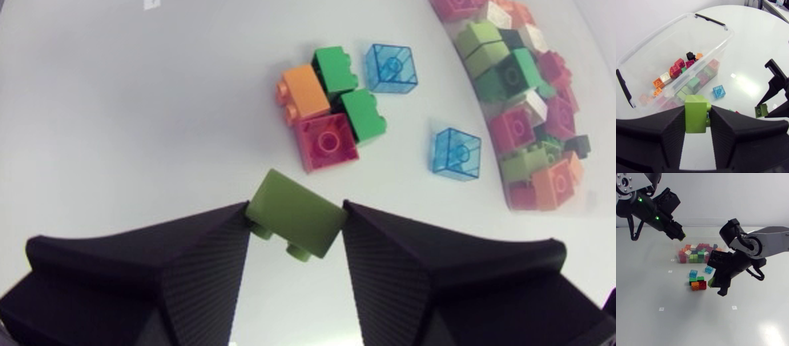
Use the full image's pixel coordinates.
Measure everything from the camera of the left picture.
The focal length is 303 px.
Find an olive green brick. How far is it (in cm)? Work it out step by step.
Location: (298, 210)
Endpoints: (255, 195), (332, 241)
Span in pixels = √((332 - 255)² + (241 - 195)²) = 90 px
Physical span ≈ 3.1 cm
Distance = focal length × physical span / span in pixels = 303 × 3.1 / 90 = 10.4 cm
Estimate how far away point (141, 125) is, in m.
0.194
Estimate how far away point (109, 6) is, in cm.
21.9
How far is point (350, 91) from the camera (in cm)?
19.1
